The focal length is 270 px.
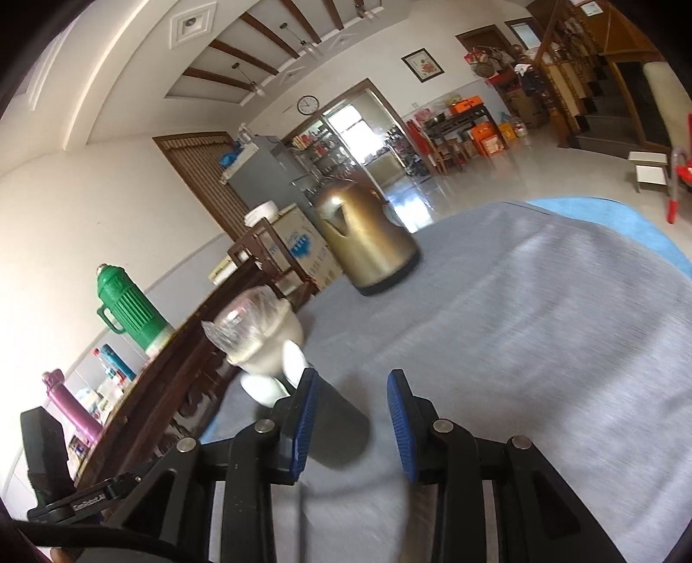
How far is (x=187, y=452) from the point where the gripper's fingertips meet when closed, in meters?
0.086

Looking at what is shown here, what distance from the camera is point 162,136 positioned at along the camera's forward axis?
1937 millimetres

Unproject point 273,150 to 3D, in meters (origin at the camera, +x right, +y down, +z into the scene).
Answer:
(-0.875, -1.780, 2.587)

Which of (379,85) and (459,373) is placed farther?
(379,85)

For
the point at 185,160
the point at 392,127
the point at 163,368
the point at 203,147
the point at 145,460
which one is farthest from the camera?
the point at 392,127

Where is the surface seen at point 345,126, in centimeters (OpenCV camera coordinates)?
(-8.7, -305.2, 380.8)

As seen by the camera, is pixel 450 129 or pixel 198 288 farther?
pixel 450 129

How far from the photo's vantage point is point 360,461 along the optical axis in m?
0.242

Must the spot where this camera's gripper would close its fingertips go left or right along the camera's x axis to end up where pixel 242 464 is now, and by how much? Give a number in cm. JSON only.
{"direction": "left", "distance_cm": 3.1}

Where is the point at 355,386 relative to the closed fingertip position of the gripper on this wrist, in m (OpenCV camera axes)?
(0.005, 0.072, 0.215)

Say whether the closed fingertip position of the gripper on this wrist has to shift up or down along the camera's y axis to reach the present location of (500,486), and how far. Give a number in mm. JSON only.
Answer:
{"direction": "down", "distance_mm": 23}

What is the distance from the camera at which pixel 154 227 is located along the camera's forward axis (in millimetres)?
1634

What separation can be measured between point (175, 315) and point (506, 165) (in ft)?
11.526

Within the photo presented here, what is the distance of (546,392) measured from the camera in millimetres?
171

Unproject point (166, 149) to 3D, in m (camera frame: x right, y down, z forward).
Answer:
(-1.951, -1.654, 1.956)

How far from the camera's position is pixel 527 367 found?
20.3 cm

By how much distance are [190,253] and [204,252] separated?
151 mm

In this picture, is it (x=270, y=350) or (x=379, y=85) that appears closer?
(x=270, y=350)

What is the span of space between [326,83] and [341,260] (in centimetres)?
444.7

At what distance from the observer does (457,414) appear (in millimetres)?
220

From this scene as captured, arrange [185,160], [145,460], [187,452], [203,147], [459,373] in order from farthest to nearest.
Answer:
[203,147], [185,160], [145,460], [459,373], [187,452]

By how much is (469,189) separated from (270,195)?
2174 mm

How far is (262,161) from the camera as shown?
2.494 m

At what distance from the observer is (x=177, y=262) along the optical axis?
1747 mm

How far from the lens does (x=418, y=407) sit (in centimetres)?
9.6

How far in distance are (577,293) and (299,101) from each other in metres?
4.769

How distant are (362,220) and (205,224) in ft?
7.528
